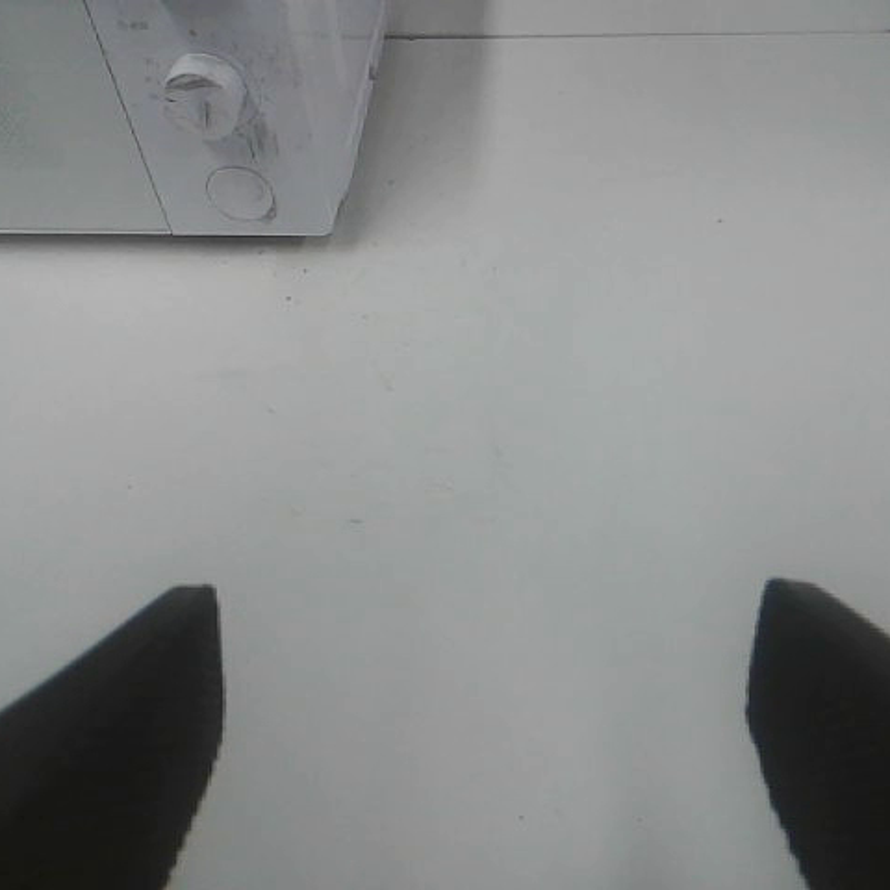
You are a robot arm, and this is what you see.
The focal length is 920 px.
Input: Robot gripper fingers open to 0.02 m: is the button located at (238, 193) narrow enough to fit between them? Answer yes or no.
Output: No.
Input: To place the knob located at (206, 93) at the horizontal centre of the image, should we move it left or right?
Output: Right.
